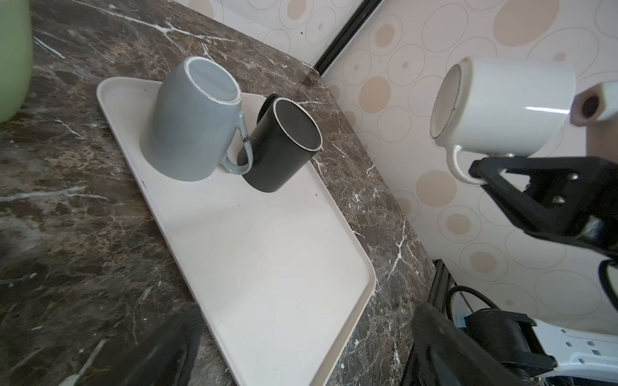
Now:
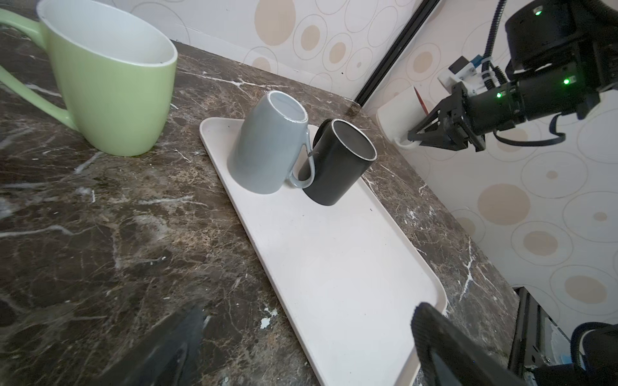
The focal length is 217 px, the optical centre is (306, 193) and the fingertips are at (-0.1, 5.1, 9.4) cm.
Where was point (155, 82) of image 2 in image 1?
out of view
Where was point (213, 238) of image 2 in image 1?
[114, 242]
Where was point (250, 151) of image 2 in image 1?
[167, 131]
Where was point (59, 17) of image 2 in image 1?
out of view
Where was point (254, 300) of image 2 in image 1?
[168, 311]
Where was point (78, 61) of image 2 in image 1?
out of view
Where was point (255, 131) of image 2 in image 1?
[170, 108]
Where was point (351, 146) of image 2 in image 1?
[294, 133]
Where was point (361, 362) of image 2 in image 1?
[286, 357]
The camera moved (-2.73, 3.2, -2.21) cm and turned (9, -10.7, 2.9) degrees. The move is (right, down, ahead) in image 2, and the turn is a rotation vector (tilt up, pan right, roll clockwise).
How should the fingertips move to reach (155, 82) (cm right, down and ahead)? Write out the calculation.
In image 1: out of view, so can't triangulate
Estimated depth ≈ 18.2 cm
Right of the camera ≈ -12.7 cm
Down from the camera ≈ -8.8 cm
Offset = (right, down, depth) − fingertips = (-12.7, -8.8, 18.2) − (-0.1, 5.1, 9.4) = (-12.6, -13.9, 8.8) cm
Would closing now pinch that exact spot? no
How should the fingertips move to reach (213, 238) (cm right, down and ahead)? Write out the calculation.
In image 1: (114, 242)
Lens distortion: small
Corrected for the turn = (114, 242) rotated by (-9, 10.7, -2.9) degrees = (173, 278)
Shift in x = 173 − 213 = -40 px
Pixels from centre = 173 − 306 = -133 px
Depth = (focal length × move right − pixels from centre × move ahead) ÷ shift = (217 × (-2.73) − (-133) × (-2.21)) ÷ (-40) = (-592.41 − 293.93) ÷ (-40) = -886.34 ÷ (-40) = 22.2 cm
Right of the camera ≈ -9.5 cm
Down from the camera ≈ 4.3 cm
Offset = (right, down, depth) − fingertips = (-9.5, 4.3, 22.2) − (-0.1, 5.1, 9.4) = (-9.4, -0.8, 12.8) cm
Would closing now pinch that exact spot? no
